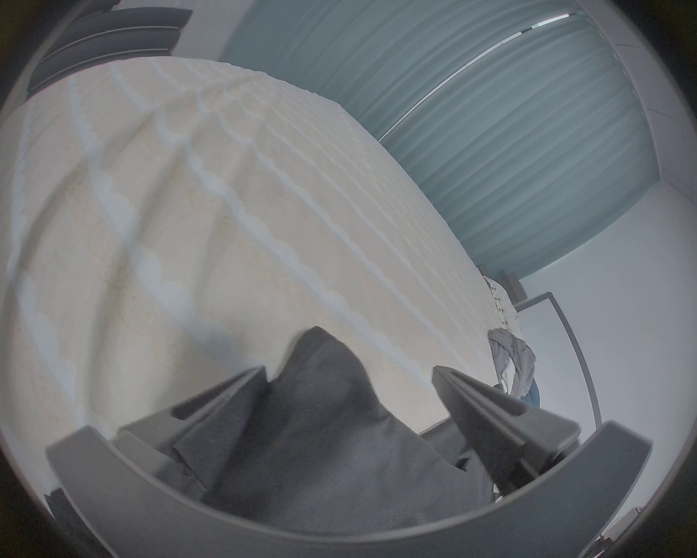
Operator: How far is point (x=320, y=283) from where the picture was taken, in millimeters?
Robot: 148 mm.
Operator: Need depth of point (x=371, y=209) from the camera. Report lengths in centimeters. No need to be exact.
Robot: 29 cm.
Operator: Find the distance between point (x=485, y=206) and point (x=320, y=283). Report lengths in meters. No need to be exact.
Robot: 1.55 m.
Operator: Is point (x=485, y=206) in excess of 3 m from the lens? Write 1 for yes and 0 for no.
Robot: 0
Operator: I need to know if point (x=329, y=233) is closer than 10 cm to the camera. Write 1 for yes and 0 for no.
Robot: 0
